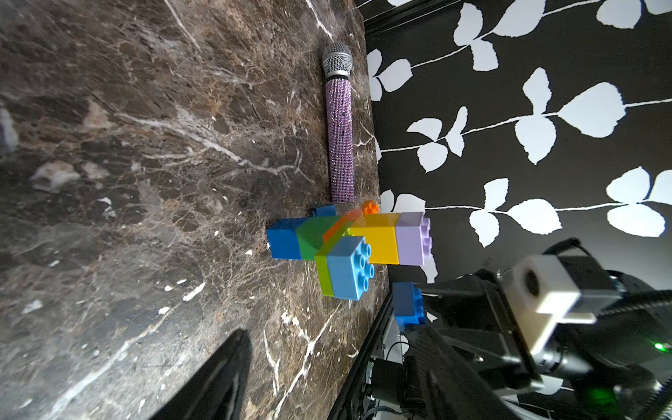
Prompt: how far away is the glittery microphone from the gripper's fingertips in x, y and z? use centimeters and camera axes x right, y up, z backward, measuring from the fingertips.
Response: (1.1, 25.9, -26.7)

